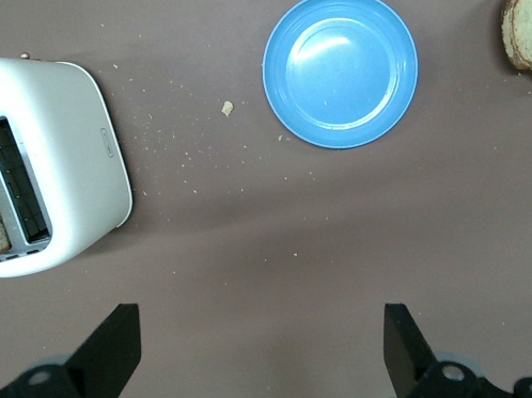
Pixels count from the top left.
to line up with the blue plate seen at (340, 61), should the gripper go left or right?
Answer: right
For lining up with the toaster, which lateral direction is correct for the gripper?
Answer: left
